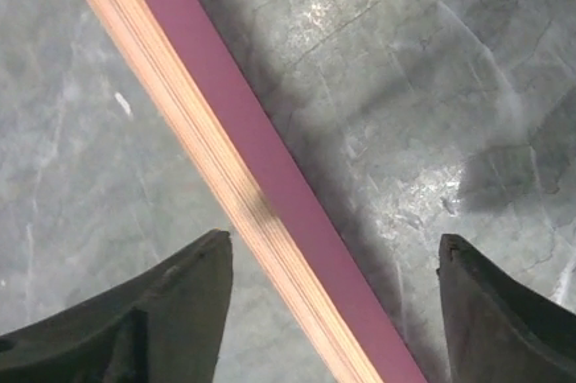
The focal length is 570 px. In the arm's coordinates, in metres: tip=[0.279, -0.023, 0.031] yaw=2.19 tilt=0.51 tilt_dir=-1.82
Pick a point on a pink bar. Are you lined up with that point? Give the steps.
Pink bar: at (396, 375)
Going straight down, the gripper lands at: (363, 198)
Gap right in the picture: about 0.016 m
Gap up in the picture: about -0.053 m
Picture right, in the arm's axes = (cos(yaw), sin(yaw)) = (cos(2.19), sin(2.19)) = (-0.580, 0.814)
Picture up, in the arm's axes = (-sin(yaw), cos(yaw)) = (-0.814, -0.580)
Move = gap right * picture right + gap up * picture up = 0.016 * (-0.580, 0.814) + (-0.053) * (-0.814, -0.580) = (0.034, 0.044) m
Goal = tip + move = (0.279, -0.023) + (0.034, 0.044) = (0.313, 0.021) m
Distance to move = sqrt(0.034^2 + 0.044^2) = 0.056 m
Lined up (within 0.02 m)? 0.056 >= 0.02, so no
